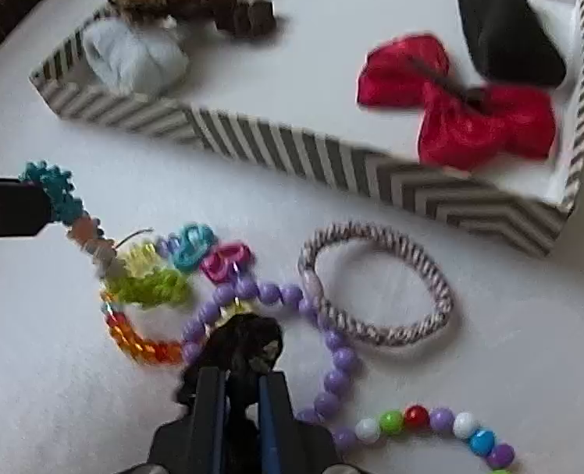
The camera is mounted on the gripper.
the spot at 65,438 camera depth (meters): 0.181
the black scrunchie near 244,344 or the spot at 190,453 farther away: black scrunchie near 244,344
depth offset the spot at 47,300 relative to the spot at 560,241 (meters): 0.034
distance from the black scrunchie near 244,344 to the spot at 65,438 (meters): 0.114
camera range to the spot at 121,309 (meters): 0.209
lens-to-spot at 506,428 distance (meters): 0.154
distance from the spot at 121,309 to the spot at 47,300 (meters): 0.049
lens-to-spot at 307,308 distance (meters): 0.188
